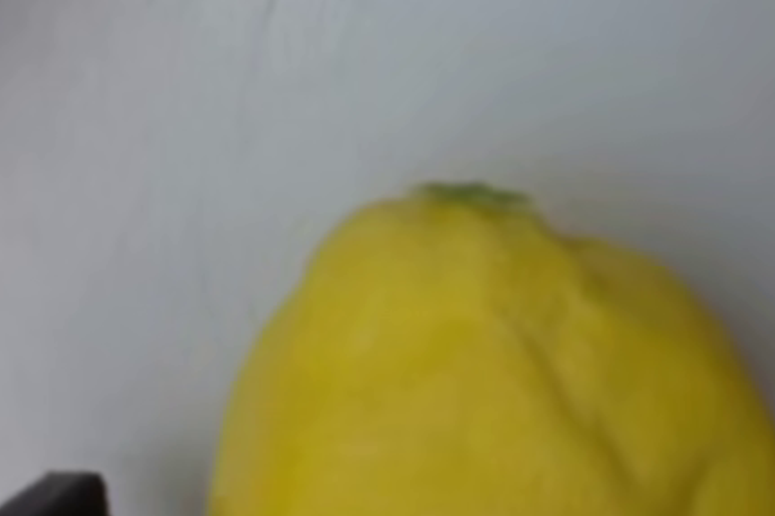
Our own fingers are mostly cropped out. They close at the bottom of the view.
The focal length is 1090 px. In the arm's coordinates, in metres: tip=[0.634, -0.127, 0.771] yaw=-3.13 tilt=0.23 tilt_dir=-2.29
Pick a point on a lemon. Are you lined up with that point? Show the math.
Lemon: at (502, 453)
Where the gripper would land: (522, 515)
Gap right in the picture: about -0.006 m
Gap up in the picture: about 0.015 m
Picture right, in the arm's axes = (cos(yaw), sin(yaw)) = (cos(-3.13), sin(-3.13)) = (-1.000, -0.012)
Picture up, in the arm's axes = (-sin(yaw), cos(yaw)) = (0.012, -1.000)
Move = gap right * picture right + gap up * picture up = -0.006 * (-1.000, -0.012) + 0.015 * (0.012, -1.000) = (0.006, -0.015) m
Target = tip + move = (0.634, -0.127) + (0.006, -0.015) = (0.640, -0.142) m
Distance to move = sqrt(0.006^2 + (-0.015)^2) = 0.016 m
Lined up (within 0.02 m)? 0.016 < 0.02, so yes
